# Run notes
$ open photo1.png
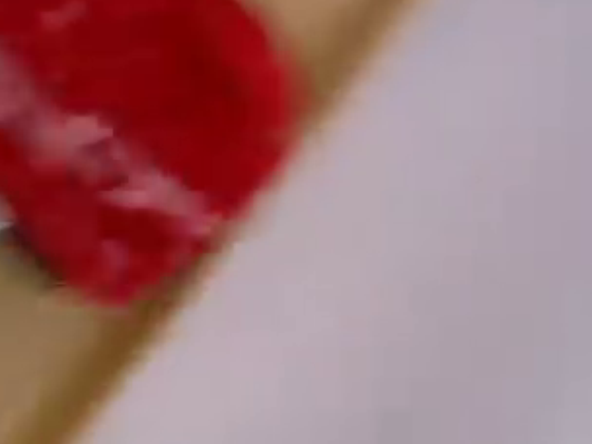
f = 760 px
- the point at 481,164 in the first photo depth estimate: 21.9 cm
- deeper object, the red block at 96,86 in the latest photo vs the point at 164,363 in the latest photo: The point at 164,363 in the latest photo
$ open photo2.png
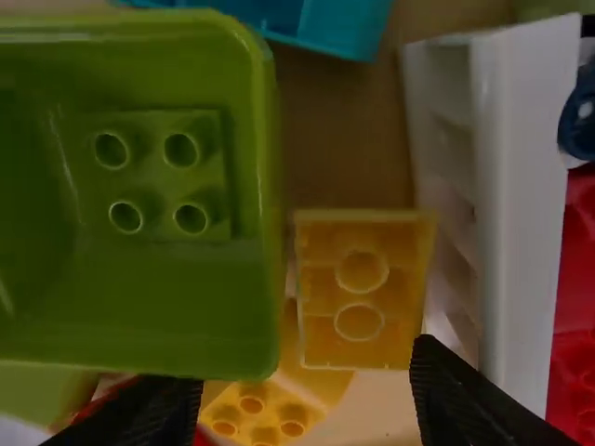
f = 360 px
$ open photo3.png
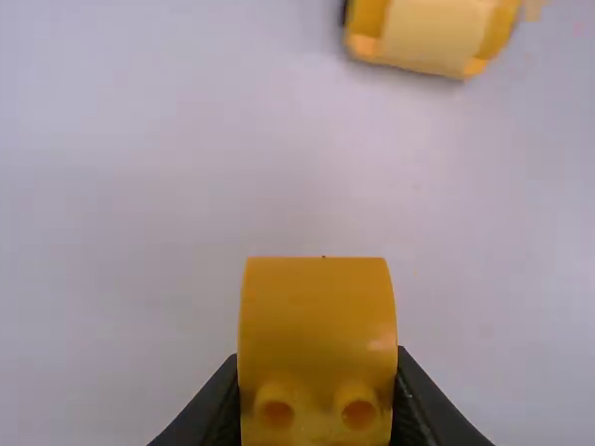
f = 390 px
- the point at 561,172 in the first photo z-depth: 23.7 cm
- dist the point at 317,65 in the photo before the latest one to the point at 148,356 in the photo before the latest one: 7.9 cm
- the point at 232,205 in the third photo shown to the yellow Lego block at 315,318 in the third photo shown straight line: 10.1 cm
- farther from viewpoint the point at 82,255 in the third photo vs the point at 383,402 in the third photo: The point at 82,255 in the third photo
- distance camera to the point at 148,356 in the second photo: 7.1 cm
